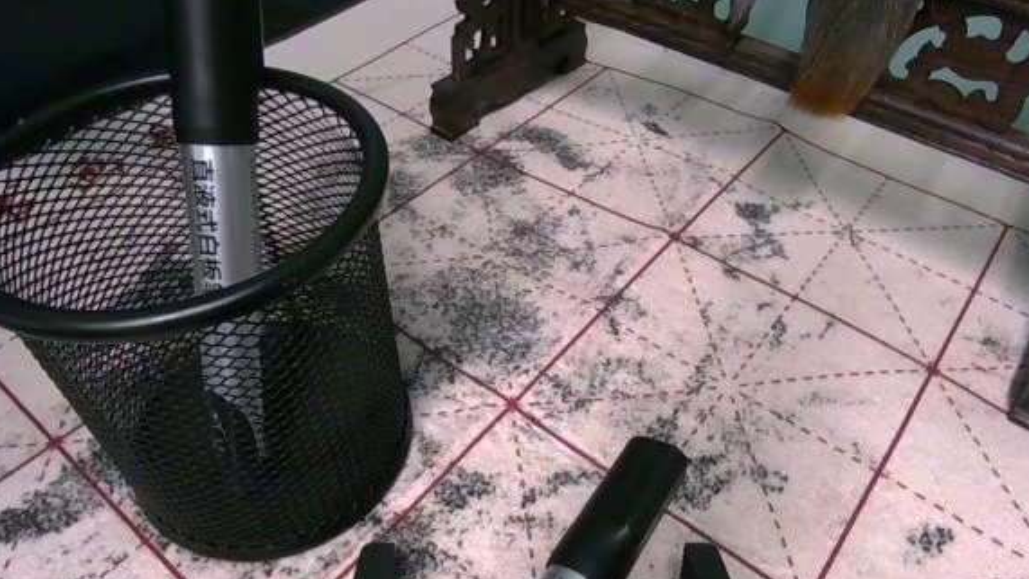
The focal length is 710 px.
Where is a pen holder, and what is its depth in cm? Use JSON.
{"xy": [136, 341], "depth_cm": 12.1}
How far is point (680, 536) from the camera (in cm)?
19.7
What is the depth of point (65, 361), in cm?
13.2
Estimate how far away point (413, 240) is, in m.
0.278
